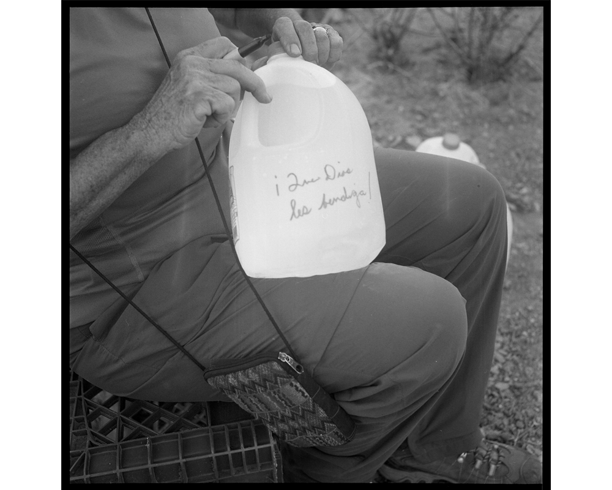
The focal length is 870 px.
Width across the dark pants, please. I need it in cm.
Around 49.7cm
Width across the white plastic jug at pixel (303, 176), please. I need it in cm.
Around 15.4cm
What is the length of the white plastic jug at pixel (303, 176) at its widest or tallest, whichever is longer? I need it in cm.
Around 24.7cm
